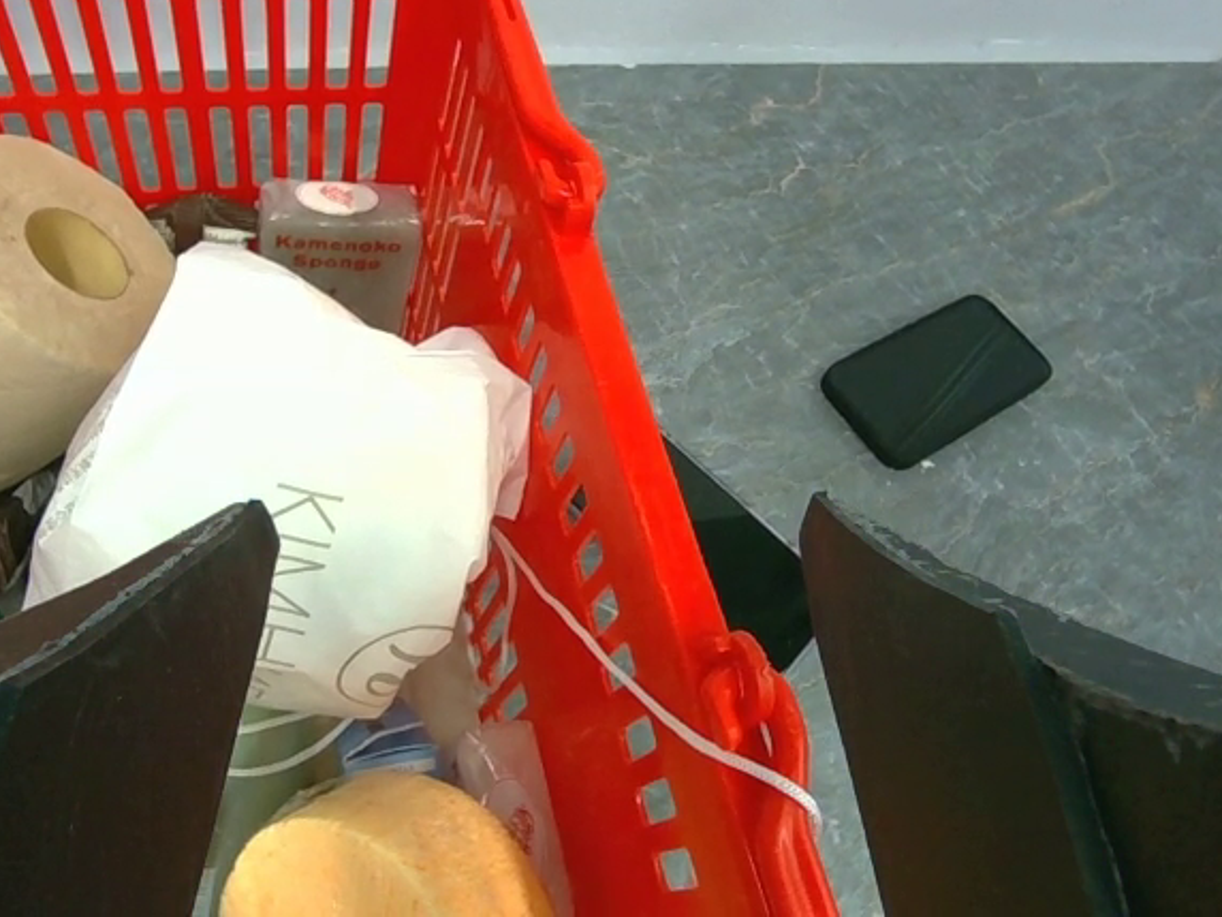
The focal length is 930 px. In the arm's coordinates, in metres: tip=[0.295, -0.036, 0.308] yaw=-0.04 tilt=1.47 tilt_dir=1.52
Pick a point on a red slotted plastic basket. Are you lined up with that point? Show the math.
Red slotted plastic basket: at (223, 39)
Spot straight below the gripper: (460, 770)
Offset right in the picture ≈ -0.110 m
Offset up in the picture ≈ 0.246 m
Picture right, in the arm's axes = (cos(yaw), sin(yaw)) = (cos(-0.04), sin(-0.04)) = (0.999, -0.040)
Picture up, in the arm's axes = (-sin(yaw), cos(yaw)) = (0.040, 0.999)
Move = offset right × picture right + offset up × picture up = -0.110 × (0.999, -0.040) + 0.246 × (0.040, 0.999) = (-0.100, 0.250) m
Goal = tip + move = (0.295, -0.036) + (-0.100, 0.250) = (0.195, 0.214) m
Length of the move = √((-0.100)² + 0.250²) = 0.269 m
Lined up (within 0.02 m)? 0.269 ≥ 0.02, so no
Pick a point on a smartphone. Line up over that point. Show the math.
Smartphone: at (750, 563)
Spot straight below the gripper: (460, 770)
Offset right in the picture ≈ 0.152 m
Offset up in the picture ≈ 0.131 m
Picture right, in the arm's axes = (cos(yaw), sin(yaw)) = (cos(-0.04), sin(-0.04)) = (0.999, -0.040)
Picture up, in the arm's axes = (-sin(yaw), cos(yaw)) = (0.040, 0.999)
Move = offset right × picture right + offset up × picture up = 0.152 × (0.999, -0.040) + 0.131 × (0.040, 0.999) = (0.157, 0.125) m
Goal = tip + move = (0.295, -0.036) + (0.157, 0.125) = (0.452, 0.089) m
Length of the move = √(0.157² + 0.125²) = 0.201 m
Lined up before moving (within 0.02 m)? 0.201 ≥ 0.02, so no
